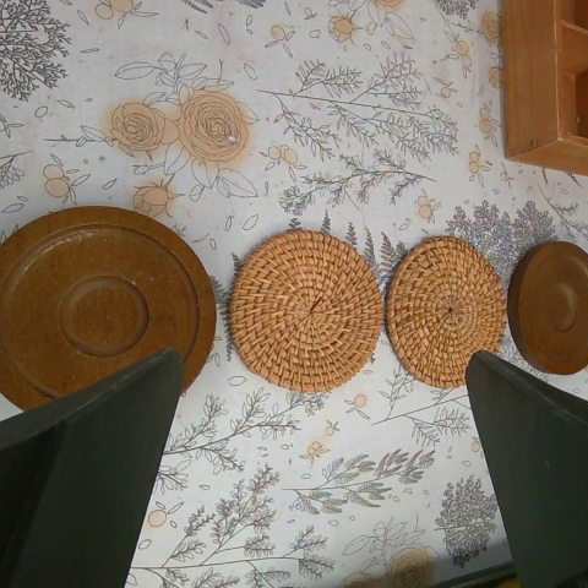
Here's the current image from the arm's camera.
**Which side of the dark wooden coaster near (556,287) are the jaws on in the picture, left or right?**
left

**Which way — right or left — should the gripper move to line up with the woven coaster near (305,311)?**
left

